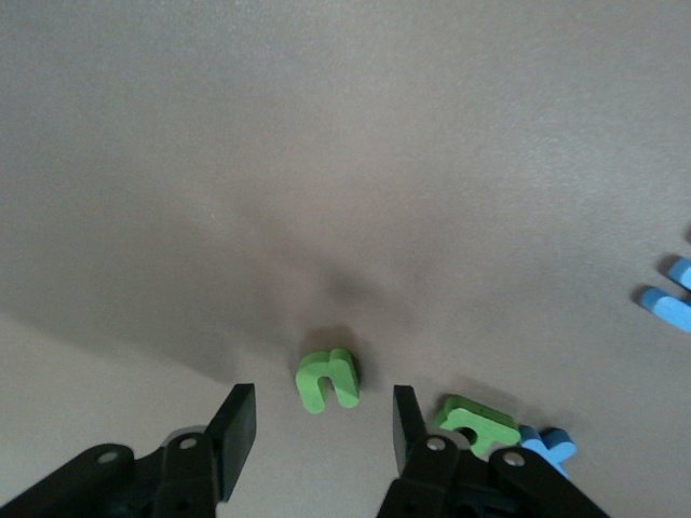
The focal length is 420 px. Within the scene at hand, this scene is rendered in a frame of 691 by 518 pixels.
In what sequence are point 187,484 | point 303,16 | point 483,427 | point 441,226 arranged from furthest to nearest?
point 483,427 → point 441,226 → point 303,16 → point 187,484

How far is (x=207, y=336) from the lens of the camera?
17.0cm

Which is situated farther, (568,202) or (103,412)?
(103,412)

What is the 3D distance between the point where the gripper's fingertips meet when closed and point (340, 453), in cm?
3.5

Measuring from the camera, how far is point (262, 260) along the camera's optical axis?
6.20 inches

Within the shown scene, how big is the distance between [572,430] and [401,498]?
127 mm

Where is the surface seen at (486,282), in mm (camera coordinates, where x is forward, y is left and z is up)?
(156, -51, -7)

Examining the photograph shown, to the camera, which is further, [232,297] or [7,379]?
[7,379]

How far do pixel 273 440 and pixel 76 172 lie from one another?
0.136 metres

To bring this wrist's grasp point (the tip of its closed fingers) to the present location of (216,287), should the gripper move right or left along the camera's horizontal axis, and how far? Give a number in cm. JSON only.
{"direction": "left", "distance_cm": 4.1}

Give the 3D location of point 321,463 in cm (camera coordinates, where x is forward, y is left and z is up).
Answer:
(19.2, 1.3, -9.2)

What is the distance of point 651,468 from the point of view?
0.183 meters

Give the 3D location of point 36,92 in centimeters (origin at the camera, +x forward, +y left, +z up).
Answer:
(13.9, 10.5, 5.8)

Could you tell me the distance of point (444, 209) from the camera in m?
0.147

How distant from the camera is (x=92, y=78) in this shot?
0.449ft

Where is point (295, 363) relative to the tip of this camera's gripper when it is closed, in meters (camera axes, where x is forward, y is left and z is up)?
(0.009, 0.012, 0.021)

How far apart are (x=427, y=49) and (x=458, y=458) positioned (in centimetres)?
12.0

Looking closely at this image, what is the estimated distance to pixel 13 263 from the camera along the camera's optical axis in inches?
6.42

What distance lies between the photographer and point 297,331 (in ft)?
0.550

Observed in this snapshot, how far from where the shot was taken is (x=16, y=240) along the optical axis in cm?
15.9

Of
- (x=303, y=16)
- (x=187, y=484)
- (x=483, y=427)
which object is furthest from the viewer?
(x=483, y=427)

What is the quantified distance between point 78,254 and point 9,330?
52mm

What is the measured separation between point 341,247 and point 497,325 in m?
0.068

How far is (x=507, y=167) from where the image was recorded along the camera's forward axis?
5.55 inches

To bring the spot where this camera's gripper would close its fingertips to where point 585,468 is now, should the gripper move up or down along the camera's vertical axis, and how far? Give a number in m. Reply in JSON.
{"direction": "down", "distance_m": 0.029}

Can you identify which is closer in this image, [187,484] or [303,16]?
[187,484]

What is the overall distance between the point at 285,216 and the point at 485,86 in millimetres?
79
